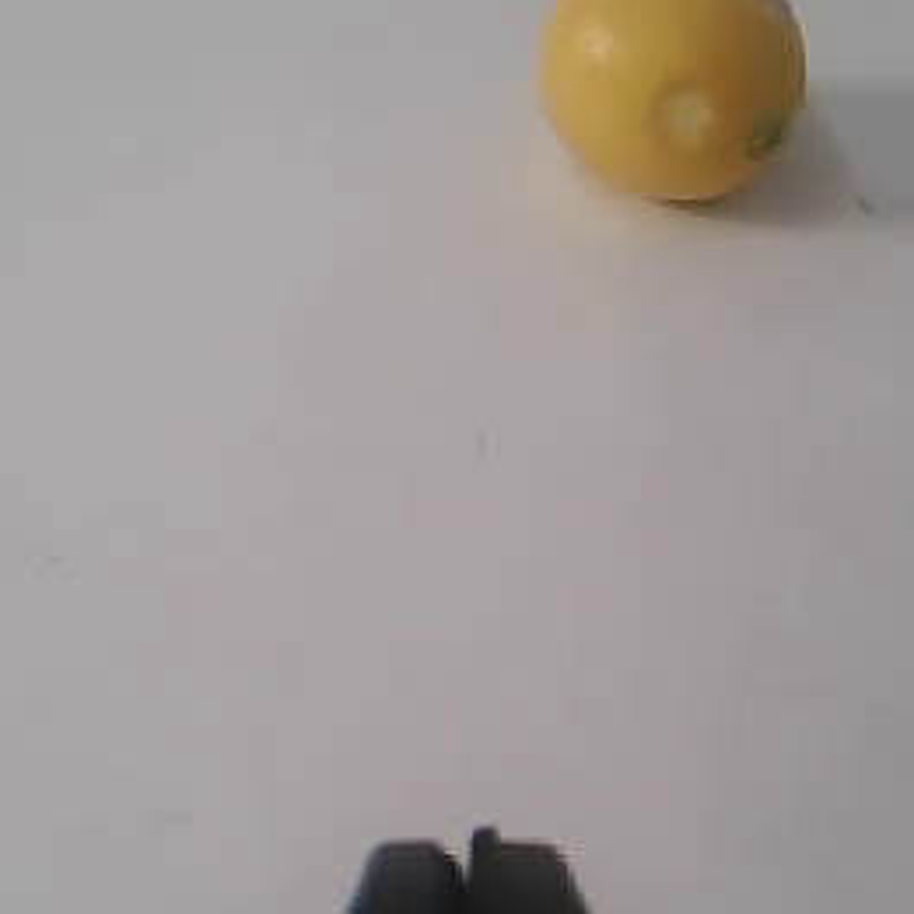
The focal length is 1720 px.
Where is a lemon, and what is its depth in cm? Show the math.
Location: (674, 61)
Endpoints: (541, 70), (803, 70)
Size in pixels = 803 - 541 = 262 px
True size: about 5.7 cm
Depth = focal length * true size / size in pixels = 1720 * 5.7 / 262 = 37.4 cm
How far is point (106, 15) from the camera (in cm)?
48.4
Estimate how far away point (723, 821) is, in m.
0.282
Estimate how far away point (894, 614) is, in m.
0.314
